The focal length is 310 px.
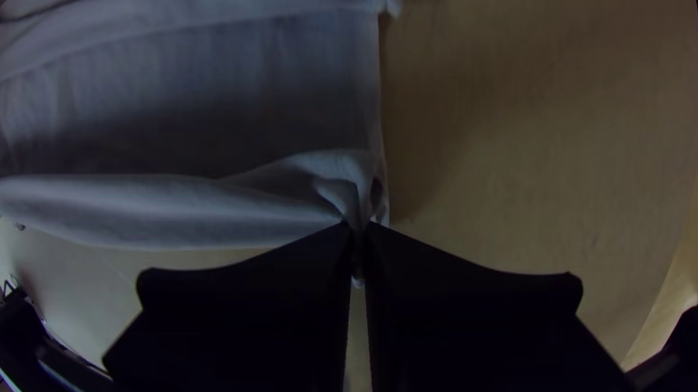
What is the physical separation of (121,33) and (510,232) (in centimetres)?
27.8

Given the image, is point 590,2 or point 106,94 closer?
point 590,2

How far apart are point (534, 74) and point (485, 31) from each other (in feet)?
0.12

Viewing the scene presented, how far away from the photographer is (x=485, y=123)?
0.15 metres

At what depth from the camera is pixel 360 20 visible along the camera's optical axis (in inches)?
5.30

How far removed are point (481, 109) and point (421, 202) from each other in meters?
0.06

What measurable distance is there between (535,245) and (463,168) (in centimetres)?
8.1

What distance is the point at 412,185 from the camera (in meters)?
0.17

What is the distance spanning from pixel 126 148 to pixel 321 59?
5.30 inches

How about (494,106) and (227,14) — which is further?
(494,106)

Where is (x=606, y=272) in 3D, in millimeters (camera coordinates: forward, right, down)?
(190, 213, 76)

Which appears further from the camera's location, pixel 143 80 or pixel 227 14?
pixel 143 80

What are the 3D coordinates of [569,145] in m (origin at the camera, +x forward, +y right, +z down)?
(0.155, 0.135, -0.026)

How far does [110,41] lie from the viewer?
142 mm

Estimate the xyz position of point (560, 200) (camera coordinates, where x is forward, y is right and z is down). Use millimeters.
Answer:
(168, 136, 8)

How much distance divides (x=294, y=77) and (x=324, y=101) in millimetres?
20

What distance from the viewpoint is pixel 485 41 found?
137 millimetres

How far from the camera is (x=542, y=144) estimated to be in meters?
0.16

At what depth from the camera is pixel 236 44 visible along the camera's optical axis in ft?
0.47

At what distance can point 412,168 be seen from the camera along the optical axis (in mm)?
166

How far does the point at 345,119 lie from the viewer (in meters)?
0.15
